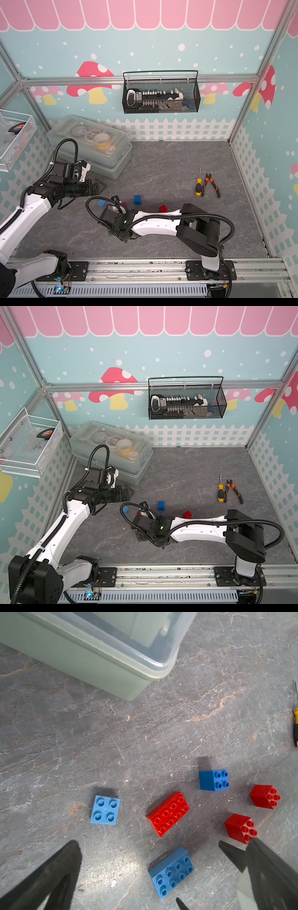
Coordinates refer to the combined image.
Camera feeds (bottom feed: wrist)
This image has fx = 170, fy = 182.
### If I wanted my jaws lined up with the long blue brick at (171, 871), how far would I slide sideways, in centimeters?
It comes to 1.4 centimeters to the right.

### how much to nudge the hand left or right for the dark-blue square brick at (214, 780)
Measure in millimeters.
About 88 millimeters to the right.

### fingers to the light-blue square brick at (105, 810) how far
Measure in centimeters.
14.2 centimeters.

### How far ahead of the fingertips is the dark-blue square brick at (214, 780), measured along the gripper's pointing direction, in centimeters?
Around 16.8 centimeters to go.

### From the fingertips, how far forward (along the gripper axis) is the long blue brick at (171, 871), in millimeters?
84 millimeters.

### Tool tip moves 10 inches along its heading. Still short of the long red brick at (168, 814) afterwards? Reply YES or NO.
NO

